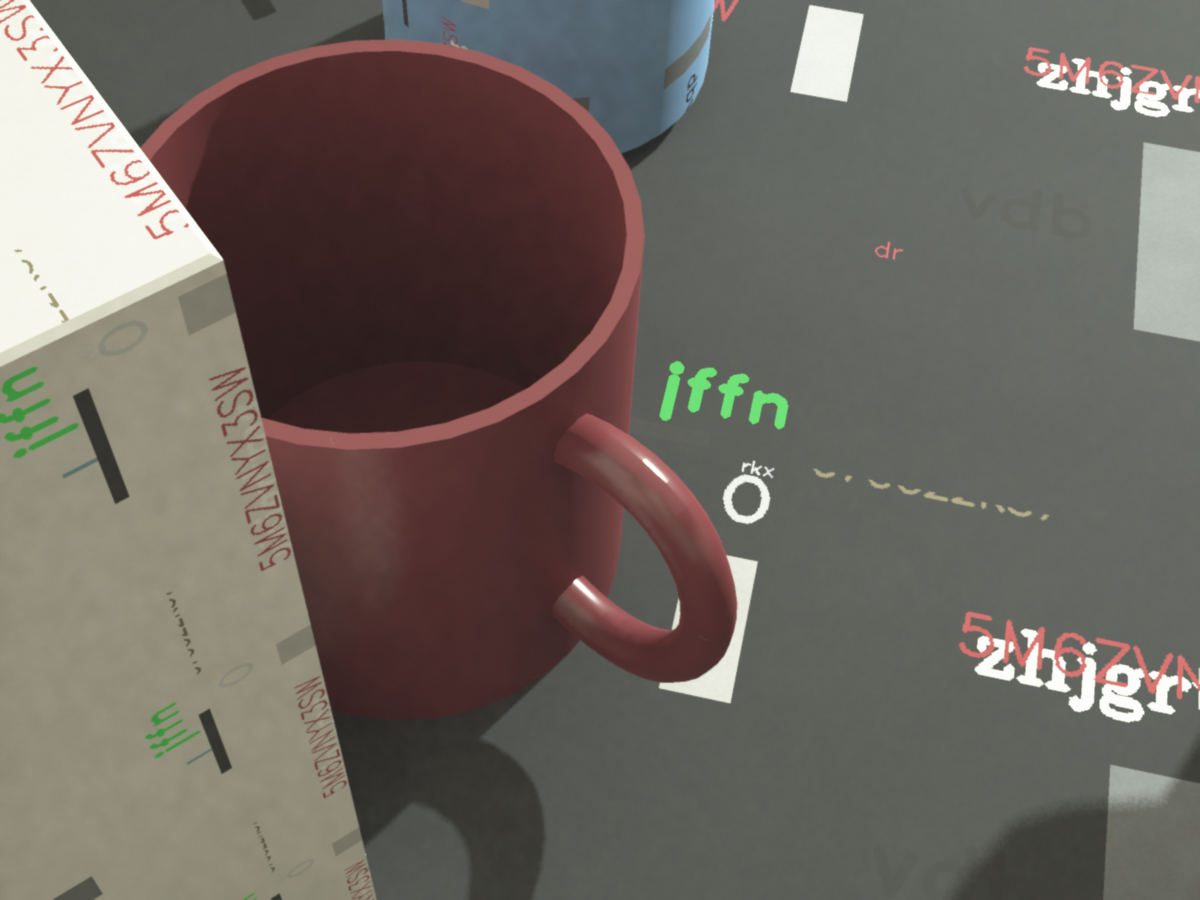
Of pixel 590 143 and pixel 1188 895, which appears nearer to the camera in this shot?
pixel 590 143

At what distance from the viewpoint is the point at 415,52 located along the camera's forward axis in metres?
0.310

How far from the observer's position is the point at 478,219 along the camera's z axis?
34.5 cm

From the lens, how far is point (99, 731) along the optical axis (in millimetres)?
206

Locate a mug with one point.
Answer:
[436,307]

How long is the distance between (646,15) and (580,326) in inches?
3.47

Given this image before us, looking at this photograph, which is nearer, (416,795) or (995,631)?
(416,795)

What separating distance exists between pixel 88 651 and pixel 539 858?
155 mm

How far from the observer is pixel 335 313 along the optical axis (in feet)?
1.207

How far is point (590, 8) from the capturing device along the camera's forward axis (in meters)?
0.381

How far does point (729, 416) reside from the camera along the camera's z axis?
1.272ft

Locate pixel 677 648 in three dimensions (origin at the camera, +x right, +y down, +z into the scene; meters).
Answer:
(0.014, 0.035, 0.301)

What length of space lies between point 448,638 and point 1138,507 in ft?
0.532

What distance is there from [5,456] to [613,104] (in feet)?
0.885

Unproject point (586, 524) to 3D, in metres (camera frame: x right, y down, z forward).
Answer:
(-0.003, 0.014, 0.317)

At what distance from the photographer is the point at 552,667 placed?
0.351 meters

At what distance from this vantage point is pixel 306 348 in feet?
1.221

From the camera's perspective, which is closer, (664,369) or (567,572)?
(567,572)
